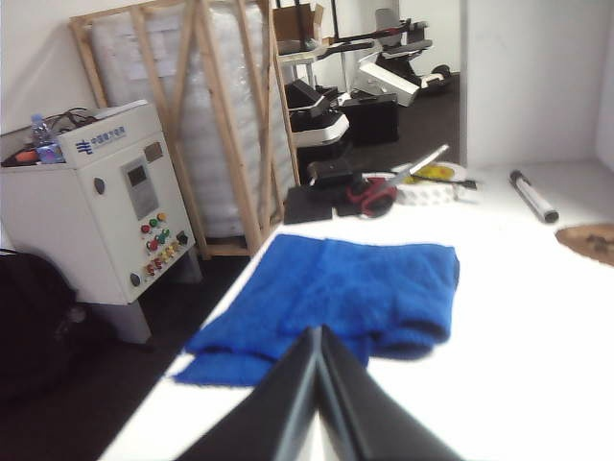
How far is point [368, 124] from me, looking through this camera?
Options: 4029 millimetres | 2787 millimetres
4029 millimetres

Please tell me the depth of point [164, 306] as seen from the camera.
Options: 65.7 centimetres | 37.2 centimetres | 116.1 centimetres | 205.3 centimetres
205.3 centimetres

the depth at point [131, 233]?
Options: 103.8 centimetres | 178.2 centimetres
178.2 centimetres

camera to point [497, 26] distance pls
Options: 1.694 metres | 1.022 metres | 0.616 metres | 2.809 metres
0.616 metres

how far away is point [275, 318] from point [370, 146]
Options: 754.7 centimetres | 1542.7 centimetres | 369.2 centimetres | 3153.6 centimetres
369.2 centimetres

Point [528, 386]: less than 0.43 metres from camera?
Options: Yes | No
Yes

